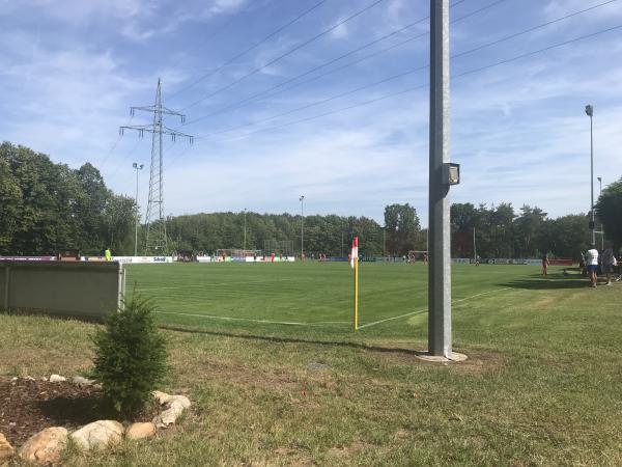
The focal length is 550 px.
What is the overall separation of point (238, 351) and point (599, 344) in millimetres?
6466

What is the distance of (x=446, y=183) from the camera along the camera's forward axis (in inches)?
352

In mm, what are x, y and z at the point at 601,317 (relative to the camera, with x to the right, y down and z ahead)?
(7221, 2072, 13711)

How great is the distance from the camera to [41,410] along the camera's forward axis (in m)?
5.46

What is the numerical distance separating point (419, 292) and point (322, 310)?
8248mm

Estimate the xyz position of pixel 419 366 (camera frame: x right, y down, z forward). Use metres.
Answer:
(1.57, 1.93, 8.00)

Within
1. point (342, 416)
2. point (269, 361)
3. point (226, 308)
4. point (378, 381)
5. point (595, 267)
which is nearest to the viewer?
point (342, 416)

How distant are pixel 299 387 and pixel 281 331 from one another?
5480 millimetres

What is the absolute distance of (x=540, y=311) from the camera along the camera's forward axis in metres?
15.5

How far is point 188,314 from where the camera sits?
1585 centimetres

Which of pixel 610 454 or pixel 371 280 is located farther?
pixel 371 280

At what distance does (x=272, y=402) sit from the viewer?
6.13m

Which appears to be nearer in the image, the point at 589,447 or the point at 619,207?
the point at 589,447

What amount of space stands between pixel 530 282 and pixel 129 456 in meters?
28.2

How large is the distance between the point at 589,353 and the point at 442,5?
620 cm

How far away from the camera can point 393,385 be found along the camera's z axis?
6.87 meters

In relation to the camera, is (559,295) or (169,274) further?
(169,274)

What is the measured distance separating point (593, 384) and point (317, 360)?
3810mm

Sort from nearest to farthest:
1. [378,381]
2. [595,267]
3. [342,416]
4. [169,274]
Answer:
[342,416], [378,381], [595,267], [169,274]

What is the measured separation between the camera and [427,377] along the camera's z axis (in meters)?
7.28

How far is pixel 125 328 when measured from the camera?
5.37m

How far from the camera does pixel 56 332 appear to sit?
10773mm

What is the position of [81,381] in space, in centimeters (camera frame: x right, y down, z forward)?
(-274, 176, 659)
